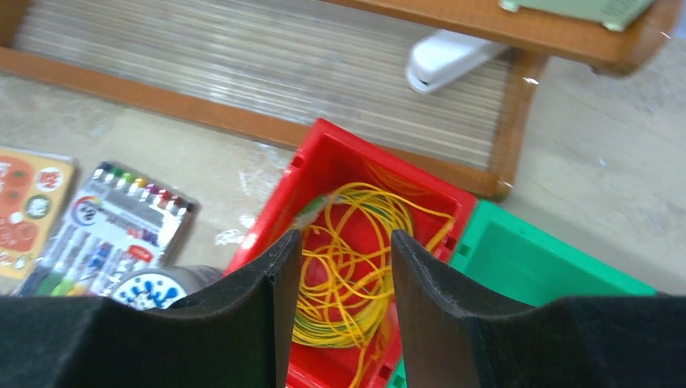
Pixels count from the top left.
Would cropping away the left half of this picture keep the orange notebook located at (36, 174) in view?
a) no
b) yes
a

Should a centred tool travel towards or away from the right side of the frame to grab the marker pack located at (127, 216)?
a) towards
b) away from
b

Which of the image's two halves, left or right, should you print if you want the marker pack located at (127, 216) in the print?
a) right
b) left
b

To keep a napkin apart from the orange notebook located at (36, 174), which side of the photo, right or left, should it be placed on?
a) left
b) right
b

